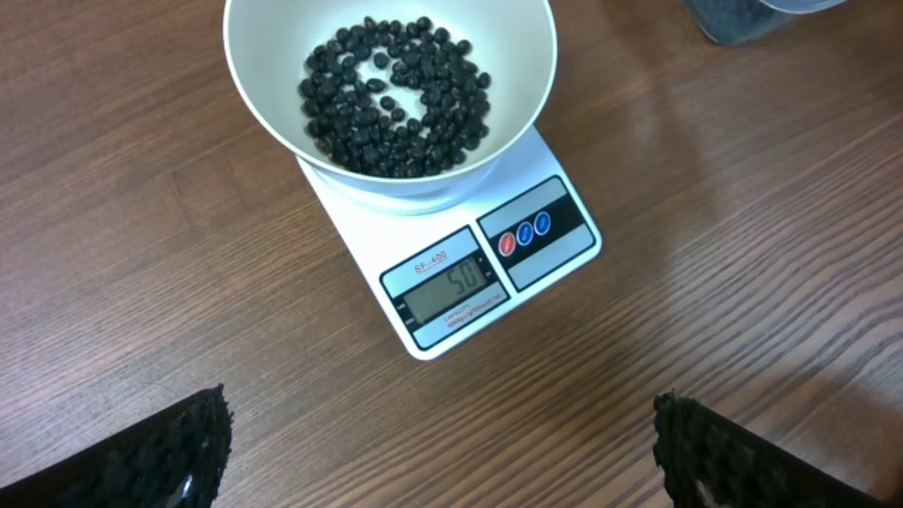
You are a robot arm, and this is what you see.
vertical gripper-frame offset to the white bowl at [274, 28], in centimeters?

Moving 7.4 cm up aligns it.

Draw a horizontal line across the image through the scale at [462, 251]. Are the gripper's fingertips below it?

Yes.

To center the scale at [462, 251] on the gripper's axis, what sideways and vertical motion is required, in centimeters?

You'd move 0.6 cm to the right and 5.6 cm down.

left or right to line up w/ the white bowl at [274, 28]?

Left, judging by the image.

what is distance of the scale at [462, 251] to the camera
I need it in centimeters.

It's about 29.5 cm away.

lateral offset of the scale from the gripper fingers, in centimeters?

0.6 cm to the right, roughly.

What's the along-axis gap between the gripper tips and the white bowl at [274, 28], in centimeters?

Approx. 21.4 cm.

